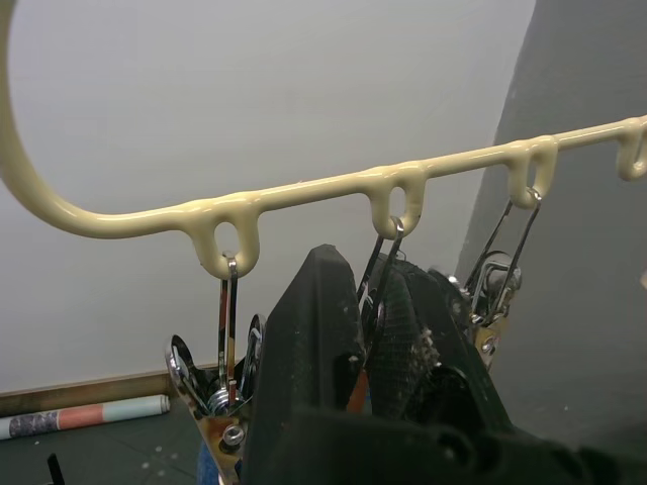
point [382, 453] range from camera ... 1.9 inches
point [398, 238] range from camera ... 4.4 inches
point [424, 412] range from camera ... 2.6 inches
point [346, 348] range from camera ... 2.6 inches
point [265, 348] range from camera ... 2.8 inches
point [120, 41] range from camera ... 21.0 inches
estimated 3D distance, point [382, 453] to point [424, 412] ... 0.9 inches
